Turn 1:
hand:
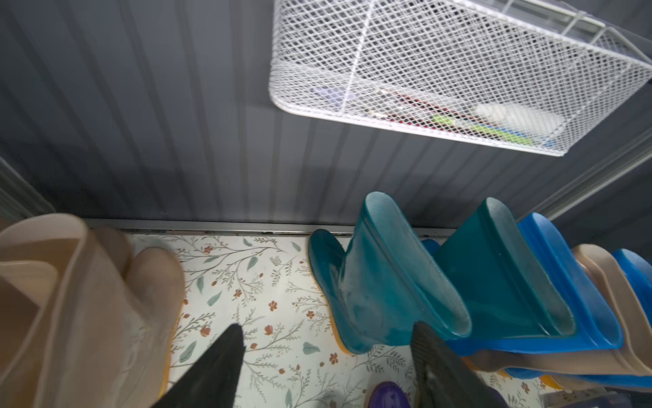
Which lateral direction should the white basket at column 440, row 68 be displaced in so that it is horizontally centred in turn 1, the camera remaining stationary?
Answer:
Left
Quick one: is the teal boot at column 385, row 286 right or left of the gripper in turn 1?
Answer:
Right
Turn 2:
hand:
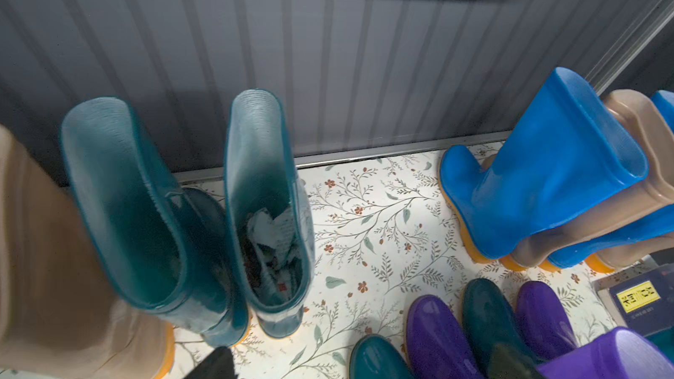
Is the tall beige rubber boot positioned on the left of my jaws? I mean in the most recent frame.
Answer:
Yes
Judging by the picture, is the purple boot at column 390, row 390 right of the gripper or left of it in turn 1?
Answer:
Right
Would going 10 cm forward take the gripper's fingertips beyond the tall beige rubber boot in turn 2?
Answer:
Yes
